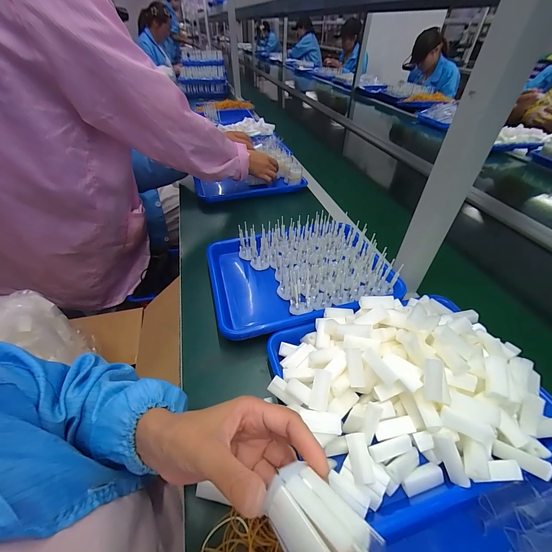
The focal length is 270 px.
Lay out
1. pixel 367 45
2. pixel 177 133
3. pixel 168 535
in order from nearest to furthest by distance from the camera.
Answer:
1. pixel 168 535
2. pixel 177 133
3. pixel 367 45

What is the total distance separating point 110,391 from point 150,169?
2.217ft

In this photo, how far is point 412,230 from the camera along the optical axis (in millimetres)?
450

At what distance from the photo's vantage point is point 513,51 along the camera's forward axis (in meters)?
0.270

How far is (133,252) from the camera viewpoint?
0.804m

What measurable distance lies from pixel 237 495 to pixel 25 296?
539mm

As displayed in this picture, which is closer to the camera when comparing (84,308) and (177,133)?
(177,133)

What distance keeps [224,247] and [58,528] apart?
452mm

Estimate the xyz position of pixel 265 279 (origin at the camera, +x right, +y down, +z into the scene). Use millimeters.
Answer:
(-20, 6, 527)

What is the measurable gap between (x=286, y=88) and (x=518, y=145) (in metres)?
1.817

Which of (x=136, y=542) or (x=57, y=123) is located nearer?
(x=136, y=542)

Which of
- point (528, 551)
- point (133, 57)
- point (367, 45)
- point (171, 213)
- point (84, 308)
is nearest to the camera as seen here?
point (528, 551)

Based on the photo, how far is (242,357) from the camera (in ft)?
1.375

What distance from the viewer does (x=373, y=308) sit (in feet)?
1.216

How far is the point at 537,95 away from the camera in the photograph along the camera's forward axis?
47.24 inches

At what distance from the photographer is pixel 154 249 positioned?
954mm

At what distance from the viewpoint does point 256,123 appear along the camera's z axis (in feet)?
3.983

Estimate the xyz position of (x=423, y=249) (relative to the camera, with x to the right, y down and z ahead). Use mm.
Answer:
(251, -46, 454)

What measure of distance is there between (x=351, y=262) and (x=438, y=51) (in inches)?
91.55

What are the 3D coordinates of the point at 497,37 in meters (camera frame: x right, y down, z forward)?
(0.226, -0.244, 0.273)

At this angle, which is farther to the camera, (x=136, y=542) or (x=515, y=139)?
(x=515, y=139)

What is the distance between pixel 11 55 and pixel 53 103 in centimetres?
7.2

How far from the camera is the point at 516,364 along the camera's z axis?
0.327m
